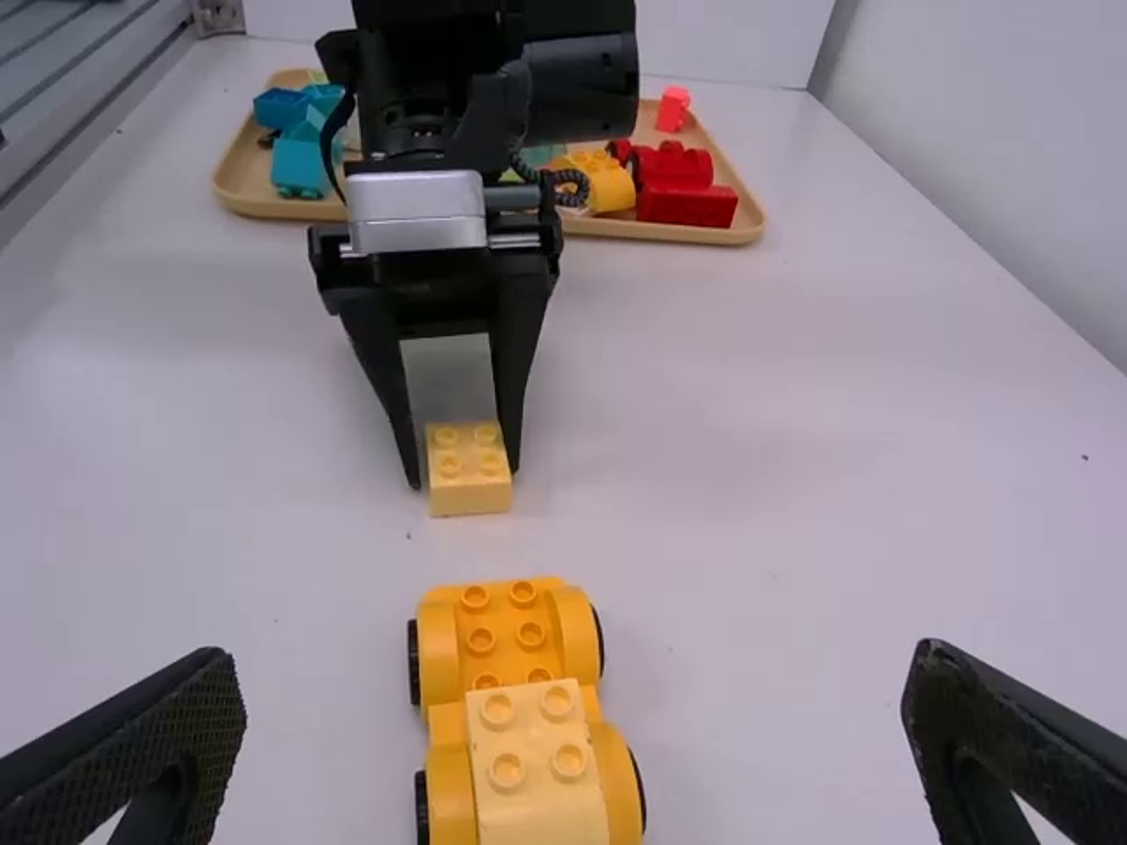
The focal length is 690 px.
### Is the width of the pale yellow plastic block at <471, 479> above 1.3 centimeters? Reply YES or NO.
YES

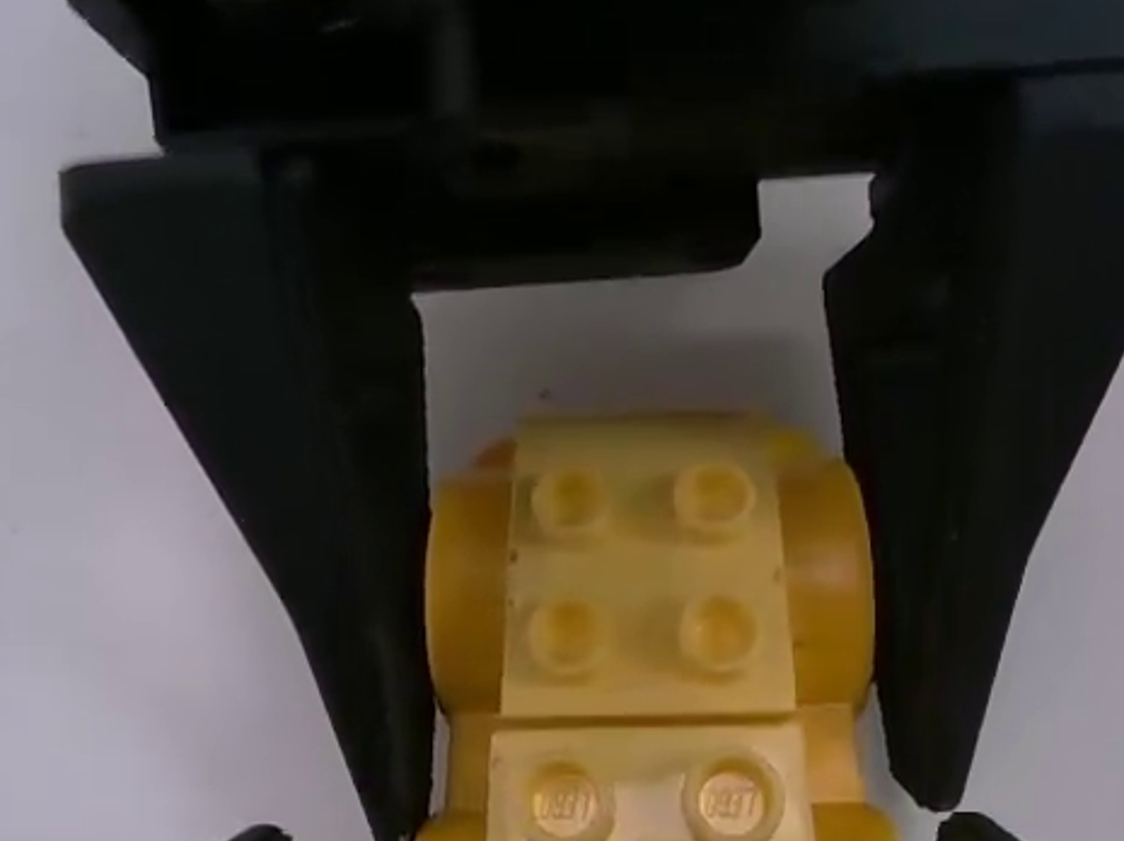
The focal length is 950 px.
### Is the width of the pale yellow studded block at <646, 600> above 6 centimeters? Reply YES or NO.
NO

